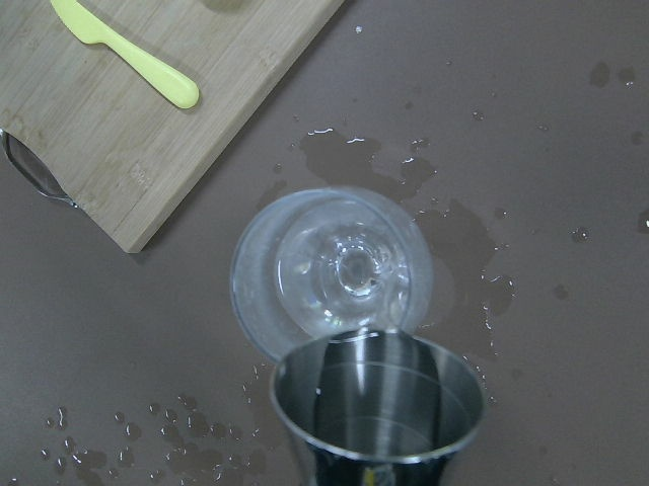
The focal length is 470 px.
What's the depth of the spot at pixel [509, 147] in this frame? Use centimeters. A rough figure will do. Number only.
33
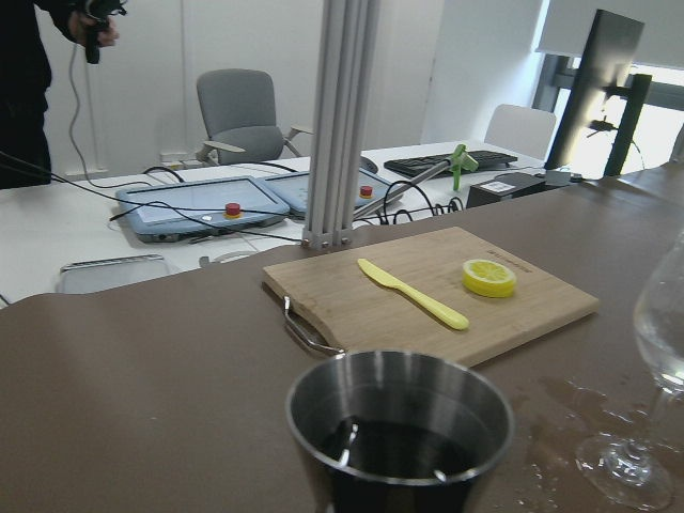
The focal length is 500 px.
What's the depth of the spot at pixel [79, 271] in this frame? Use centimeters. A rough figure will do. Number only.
70
